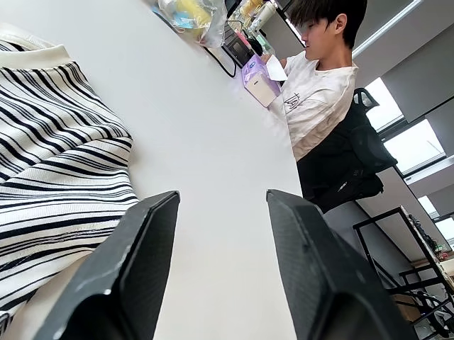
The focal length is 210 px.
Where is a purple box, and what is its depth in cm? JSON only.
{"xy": [258, 71], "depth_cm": 61.2}
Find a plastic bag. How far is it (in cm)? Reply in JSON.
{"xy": [187, 14], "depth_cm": 48.1}
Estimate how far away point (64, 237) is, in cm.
13.0
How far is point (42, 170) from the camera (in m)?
0.142
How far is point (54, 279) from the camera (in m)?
0.127
